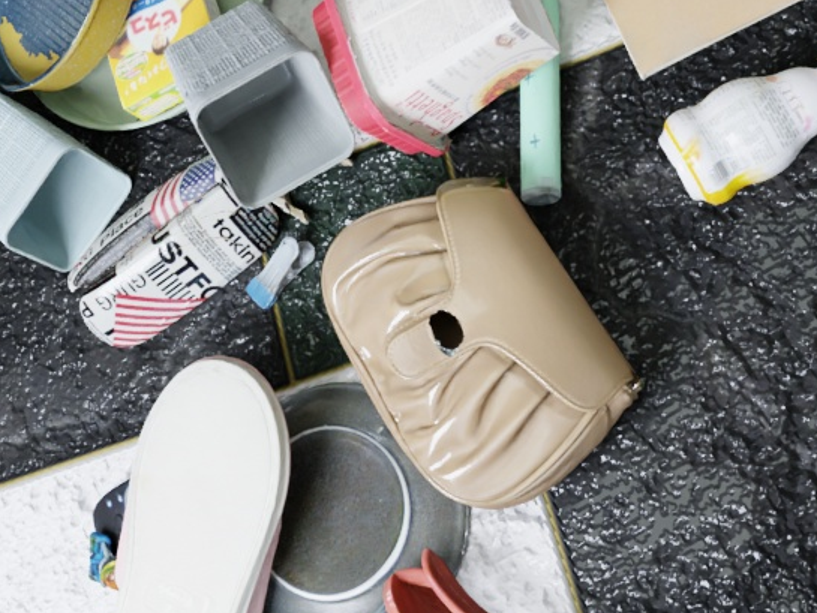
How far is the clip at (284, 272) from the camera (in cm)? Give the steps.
Edges: (310, 242), (254, 303)
Actual size: about 5.8 cm
Size in pixels = sqrt((310 - 254)^2 + (303 - 242)^2) = 83 px
Focal length: about 1380 px
Distance = focal length * actual size / size in pixels = 1380 * 5.8 / 83 = 96.4 cm
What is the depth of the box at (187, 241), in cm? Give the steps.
Edges: (89, 330), (274, 205)
Actual size: about 16.3 cm
Size in pixels = sqrt((274 - 89)^2 + (330 - 205)^2) = 223 px
Distance = focal length * actual size / size in pixels = 1380 * 16.3 / 223 = 100.9 cm
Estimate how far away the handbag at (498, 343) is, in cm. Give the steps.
Edges: (377, 210), (560, 481)
Actual size: about 20.4 cm
Size in pixels = sqrt((560 - 377)^2 + (481 - 210)^2) = 327 px
Distance = focal length * actual size / size in pixels = 1380 * 20.4 / 327 = 86.1 cm
